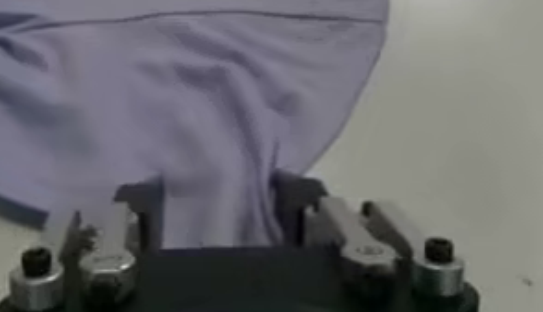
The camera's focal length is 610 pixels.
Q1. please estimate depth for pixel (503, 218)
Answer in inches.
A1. Its depth is about 8.8 in.

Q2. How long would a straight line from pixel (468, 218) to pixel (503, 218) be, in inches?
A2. approx 0.5 in

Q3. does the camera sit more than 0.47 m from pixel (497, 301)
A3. no

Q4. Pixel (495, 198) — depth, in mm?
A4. Its depth is about 231 mm.

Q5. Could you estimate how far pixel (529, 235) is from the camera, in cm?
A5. Around 21.9 cm.

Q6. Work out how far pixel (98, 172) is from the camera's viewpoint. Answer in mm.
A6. The camera is 237 mm from pixel (98, 172).

